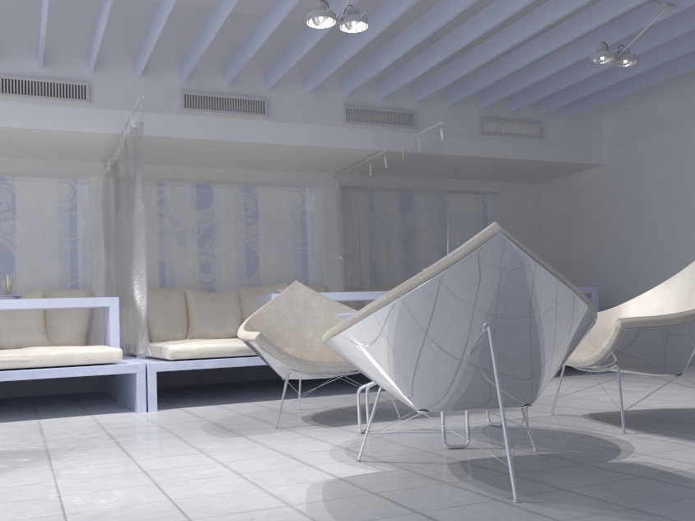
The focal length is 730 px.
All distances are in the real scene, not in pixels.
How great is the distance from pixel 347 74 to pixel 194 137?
1501 mm

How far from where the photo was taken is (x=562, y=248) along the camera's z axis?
8.07 m

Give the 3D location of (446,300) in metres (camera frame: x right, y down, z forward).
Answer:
(0.28, 0.12, 2.09)

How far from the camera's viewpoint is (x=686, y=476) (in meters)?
2.18

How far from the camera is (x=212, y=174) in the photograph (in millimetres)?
6822

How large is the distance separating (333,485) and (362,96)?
185 inches

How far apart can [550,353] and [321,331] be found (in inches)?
80.1

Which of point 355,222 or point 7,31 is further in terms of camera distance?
point 355,222

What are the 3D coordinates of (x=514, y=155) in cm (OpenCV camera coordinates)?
(159, -101, 705)

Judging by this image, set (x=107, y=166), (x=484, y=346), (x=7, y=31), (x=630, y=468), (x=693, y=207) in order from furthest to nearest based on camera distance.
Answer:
1. (x=693, y=207)
2. (x=107, y=166)
3. (x=7, y=31)
4. (x=630, y=468)
5. (x=484, y=346)

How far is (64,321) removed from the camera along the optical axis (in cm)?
604

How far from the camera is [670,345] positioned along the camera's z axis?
3.03 meters

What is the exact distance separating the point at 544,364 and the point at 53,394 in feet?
16.2

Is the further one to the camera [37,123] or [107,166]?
[107,166]

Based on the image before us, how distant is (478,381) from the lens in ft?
7.26

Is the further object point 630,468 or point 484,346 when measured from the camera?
point 630,468

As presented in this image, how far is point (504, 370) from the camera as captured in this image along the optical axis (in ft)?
7.26

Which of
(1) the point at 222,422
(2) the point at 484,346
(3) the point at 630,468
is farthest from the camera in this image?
(1) the point at 222,422

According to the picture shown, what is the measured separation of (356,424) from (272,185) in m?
4.04

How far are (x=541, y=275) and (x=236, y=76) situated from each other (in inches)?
173

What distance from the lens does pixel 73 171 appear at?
6.31 metres

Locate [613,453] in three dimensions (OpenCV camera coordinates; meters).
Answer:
(0.94, 0.68, 2.58)

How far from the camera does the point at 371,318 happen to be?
2164 millimetres
